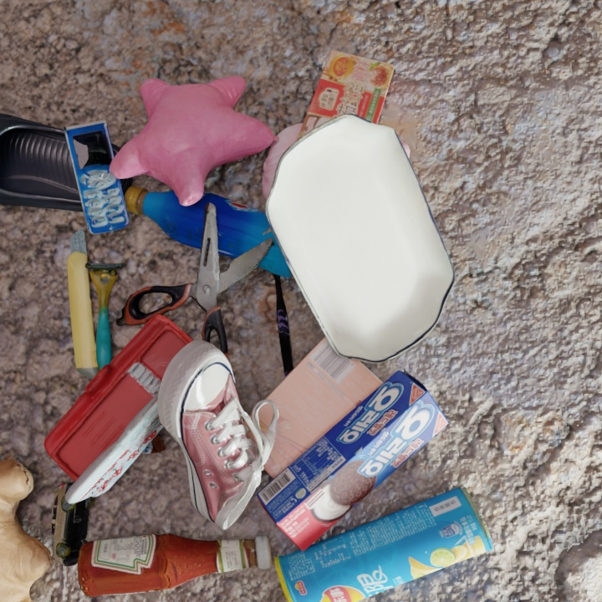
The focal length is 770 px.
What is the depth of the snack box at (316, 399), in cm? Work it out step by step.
Edges: (264, 469), (373, 372)
True size: about 15.8 cm
Apparent size = sqrt((373 - 264)^2 + (469 - 372)^2) = 146 px
Distance from the camera = focal length * true size / apparent size = 770 * 15.8 / 146 = 83.3 cm
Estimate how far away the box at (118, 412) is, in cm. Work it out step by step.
Edges: (187, 334), (68, 475)
True size: about 19.3 cm
Apparent size = sqrt((187 - 68)^2 + (475 - 334)^2) = 185 px
Distance from the camera = focal length * true size / apparent size = 770 * 19.3 / 185 = 80.3 cm
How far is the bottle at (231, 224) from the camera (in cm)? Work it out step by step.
Edges: (124, 196), (278, 246)
True size: about 17.9 cm
Apparent size = sqrt((278 - 124)^2 + (246 - 196)^2) = 162 px
Distance from the camera = focal length * true size / apparent size = 770 * 17.9 / 162 = 85.1 cm
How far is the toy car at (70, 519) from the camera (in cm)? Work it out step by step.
Edges: (71, 483), (57, 557)
True size: about 8.4 cm
Apparent size = sqrt((71 - 57)^2 + (557 - 483)^2) = 75 px
Distance from the camera = focal length * true size / apparent size = 770 * 8.4 / 75 = 86.2 cm
